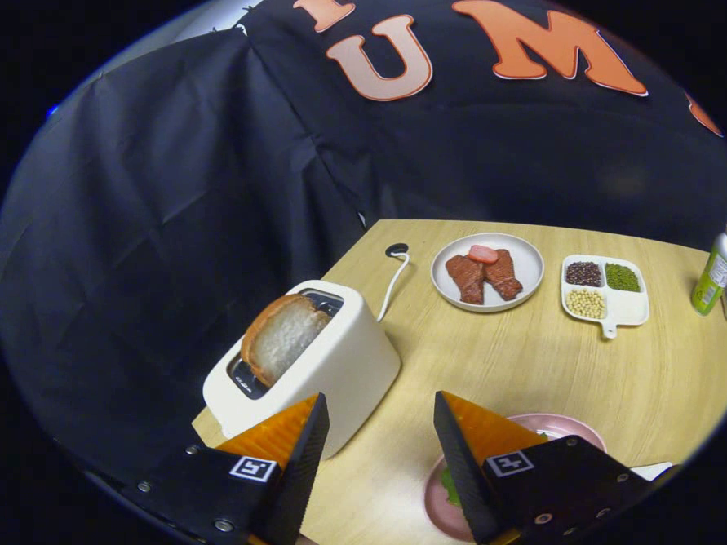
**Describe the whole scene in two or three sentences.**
A light wooden table holds a white toaster with bread in it, a plate of brown meat-like pieces, a divided white dish with small beans or grains, and a pink plate partly hidden by the gripper. A green can or bottle stands at the right edge. Dark fabric hangs behind the table, with large orange and pale letters on it.

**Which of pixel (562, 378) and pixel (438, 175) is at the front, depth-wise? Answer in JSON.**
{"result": "pixel (562, 378)"}

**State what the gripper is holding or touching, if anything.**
Nothing visible between the jaws.

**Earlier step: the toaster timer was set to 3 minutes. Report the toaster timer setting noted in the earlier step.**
The toaster timer was set to 3 minutes.

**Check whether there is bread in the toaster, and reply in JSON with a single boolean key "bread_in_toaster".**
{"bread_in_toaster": true}

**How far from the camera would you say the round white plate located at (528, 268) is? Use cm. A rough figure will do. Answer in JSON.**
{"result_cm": 41}

